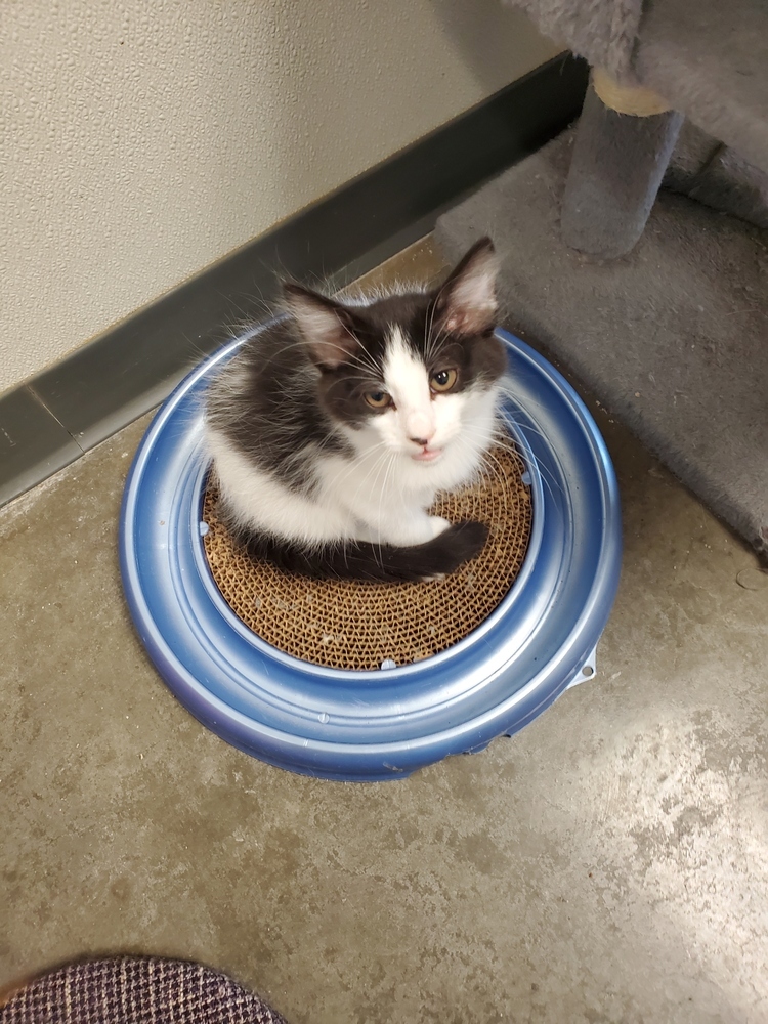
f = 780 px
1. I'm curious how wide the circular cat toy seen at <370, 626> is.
About 397 millimetres.
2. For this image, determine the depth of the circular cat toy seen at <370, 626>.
About 630 millimetres.
